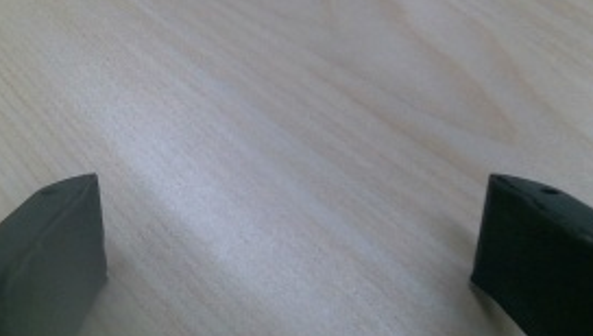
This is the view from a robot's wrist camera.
Camera-to-spot at pixel x=267, y=297 range (centimeters)?
About 9.9 centimetres.
Depth to the spot at pixel x=489, y=110, please. I need it in centimeters.
About 12.8 centimetres.
Camera distance of the spot at pixel x=51, y=12 (centimeters)?
About 13.6 centimetres.
